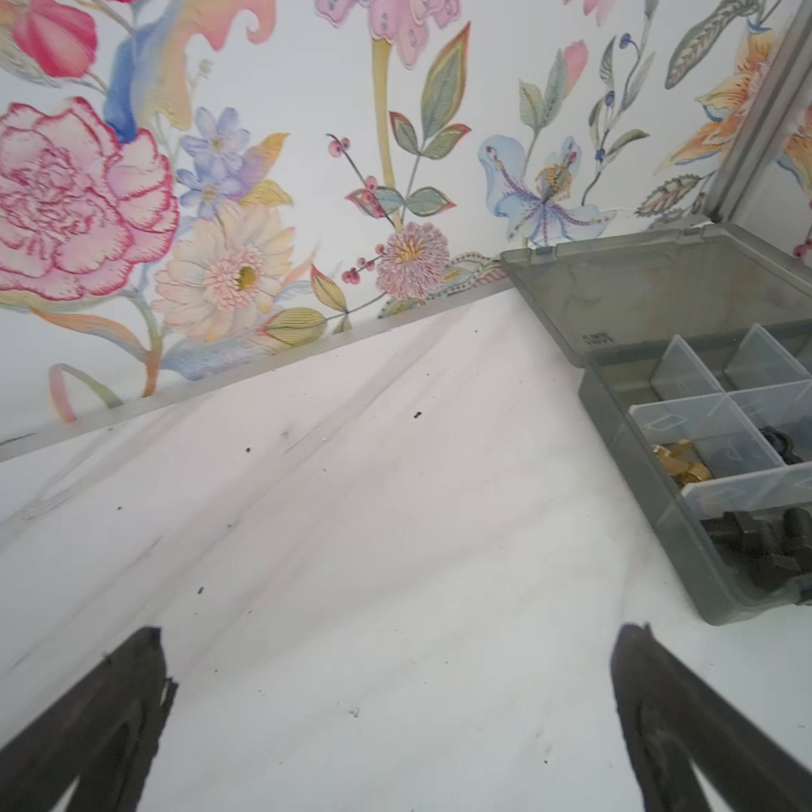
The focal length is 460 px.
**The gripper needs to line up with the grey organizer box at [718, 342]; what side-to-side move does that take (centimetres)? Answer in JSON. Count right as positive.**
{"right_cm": 28}

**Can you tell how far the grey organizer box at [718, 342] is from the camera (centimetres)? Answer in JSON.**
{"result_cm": 39}

